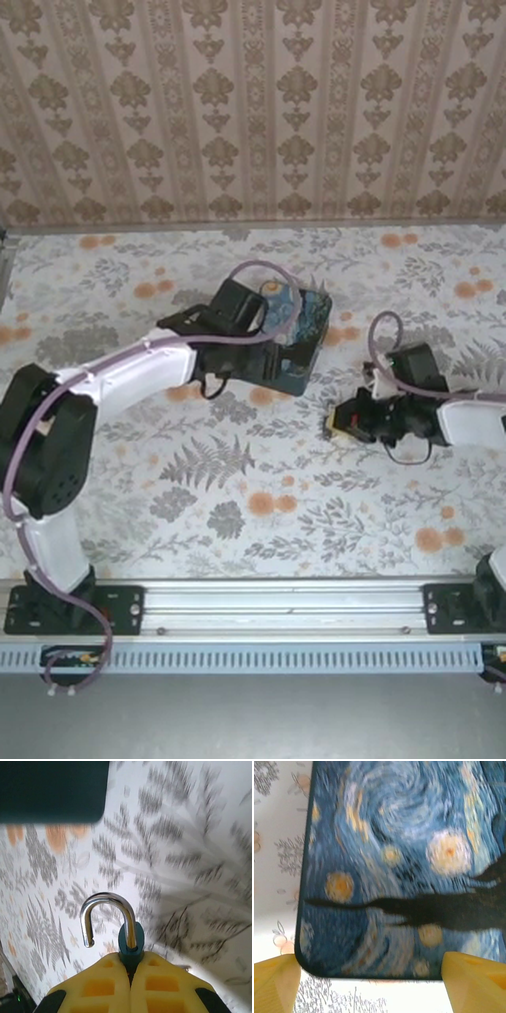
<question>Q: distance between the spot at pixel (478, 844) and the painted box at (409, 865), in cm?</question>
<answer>3.8 cm.</answer>
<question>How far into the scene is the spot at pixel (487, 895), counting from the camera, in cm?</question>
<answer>10.2 cm.</answer>
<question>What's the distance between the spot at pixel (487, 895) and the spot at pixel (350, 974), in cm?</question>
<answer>7.5 cm.</answer>
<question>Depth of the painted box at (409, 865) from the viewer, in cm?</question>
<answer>9.6 cm.</answer>
